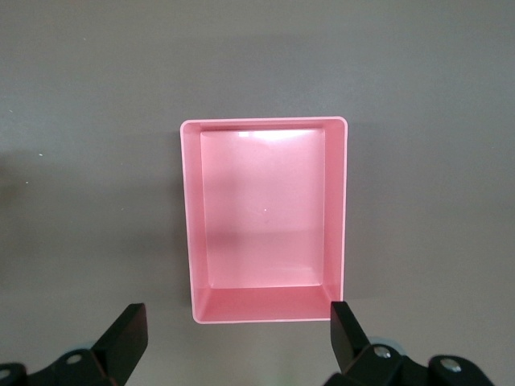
How far forward until the jaws are level with the pink bin at 265,178?
(A) 19.4 centimeters
(B) 40.1 centimeters
(B)
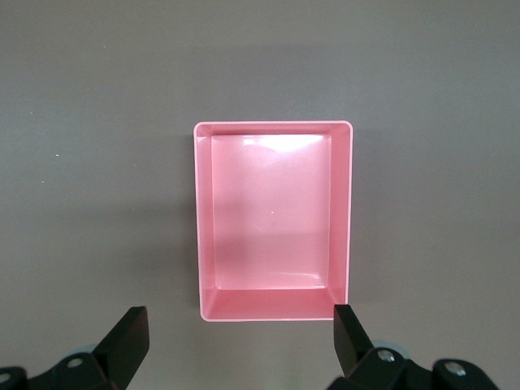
How far forward until the jaws are level with the pink bin at 273,179?
(A) 6.8 centimeters
(B) 23.1 centimeters
(C) 12.5 centimeters
(D) 42.5 centimeters
(D)
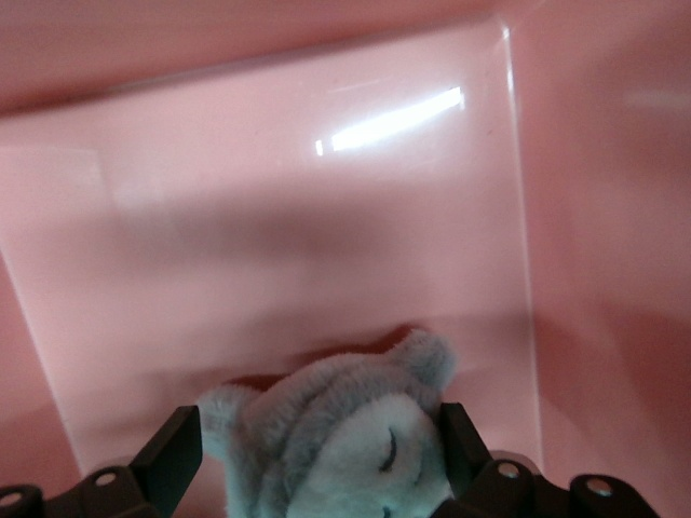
How far forward until the jaws are level with the pink bin at 248,186? Measure in centimetres.
1.3 centimeters
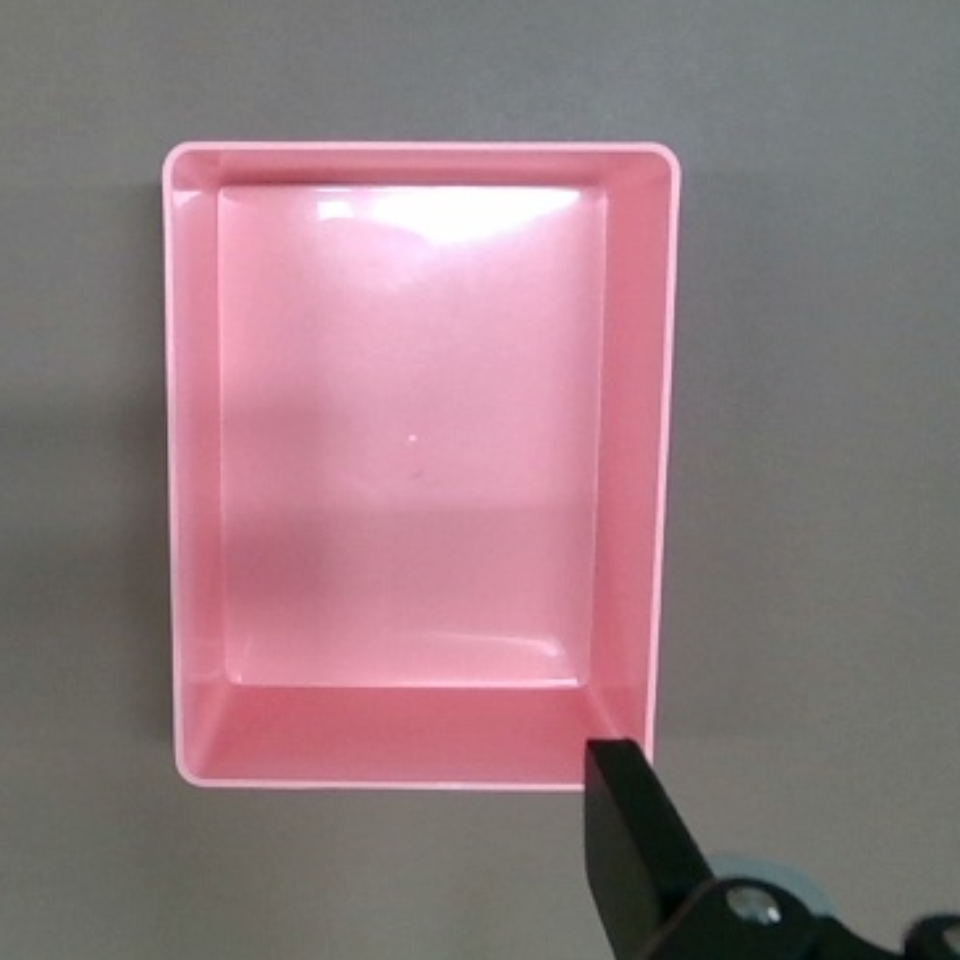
How far forward until the jaws are level with the pink bin at 418,334?
(A) 42.3 centimeters
(B) 29.9 centimeters
(A)
